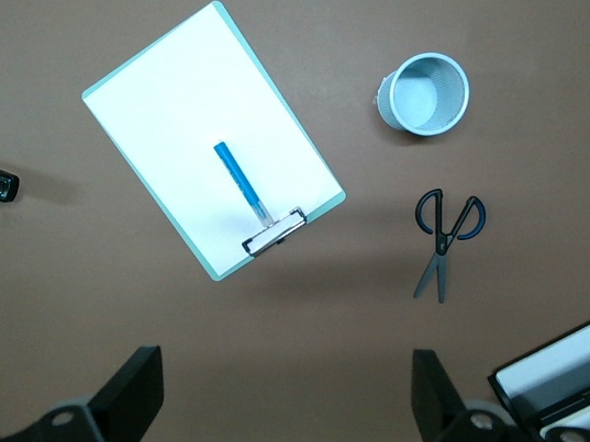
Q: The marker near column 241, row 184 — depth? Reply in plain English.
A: I'd say 56.9 cm.
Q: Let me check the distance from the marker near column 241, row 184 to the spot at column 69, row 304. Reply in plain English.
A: 30.5 cm or so.
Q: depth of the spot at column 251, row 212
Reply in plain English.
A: Its depth is about 58.8 cm.
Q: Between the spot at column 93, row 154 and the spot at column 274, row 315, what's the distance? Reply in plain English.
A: I'd say 33.2 cm.
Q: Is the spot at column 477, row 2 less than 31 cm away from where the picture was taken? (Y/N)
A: N
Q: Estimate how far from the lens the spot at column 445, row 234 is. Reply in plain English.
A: It's 58.4 cm away.
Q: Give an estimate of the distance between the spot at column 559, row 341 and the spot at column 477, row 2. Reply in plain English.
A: ~48.4 cm
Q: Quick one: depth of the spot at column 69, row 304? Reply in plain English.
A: The camera is 62.4 cm from the spot at column 69, row 304.
